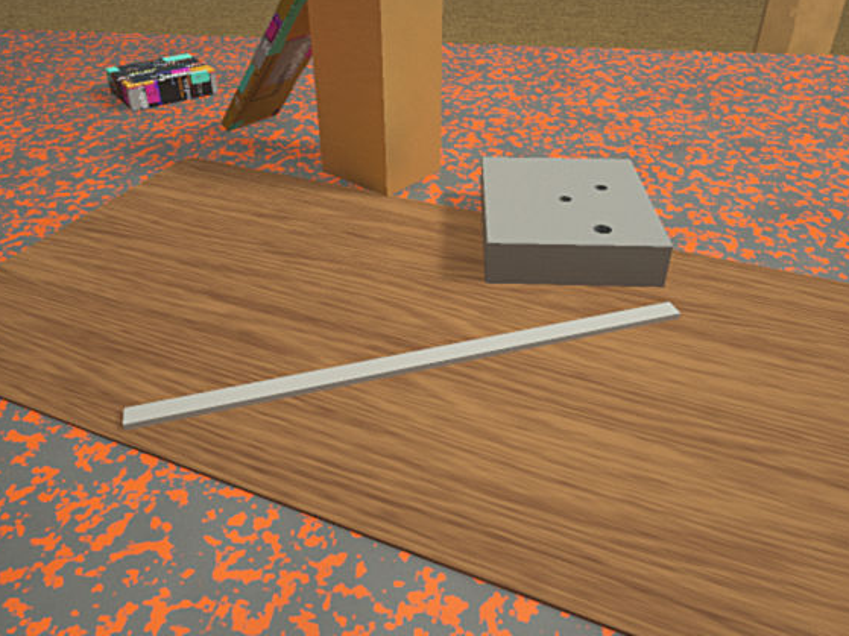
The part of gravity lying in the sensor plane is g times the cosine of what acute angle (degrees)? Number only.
37

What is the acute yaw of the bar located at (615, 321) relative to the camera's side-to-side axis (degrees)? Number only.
17

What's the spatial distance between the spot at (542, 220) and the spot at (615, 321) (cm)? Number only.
6.8

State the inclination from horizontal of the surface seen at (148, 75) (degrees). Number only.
2

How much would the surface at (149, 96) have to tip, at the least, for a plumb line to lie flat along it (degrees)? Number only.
0

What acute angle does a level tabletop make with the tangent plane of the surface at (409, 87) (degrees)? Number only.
90

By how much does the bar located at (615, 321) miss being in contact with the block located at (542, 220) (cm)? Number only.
1.7

